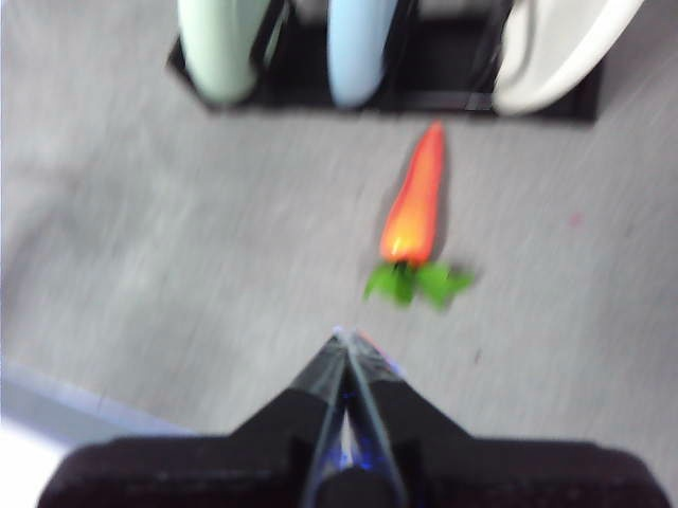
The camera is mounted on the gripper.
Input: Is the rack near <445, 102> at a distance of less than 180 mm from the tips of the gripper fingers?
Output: no
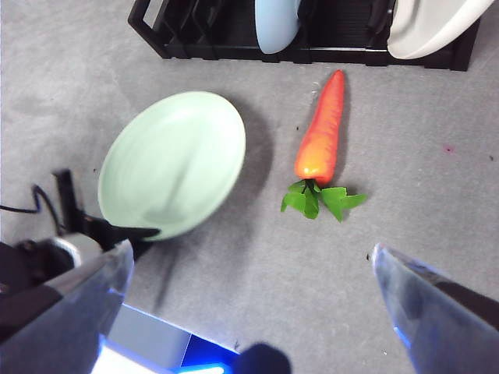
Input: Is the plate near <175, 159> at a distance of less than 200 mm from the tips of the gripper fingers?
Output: no
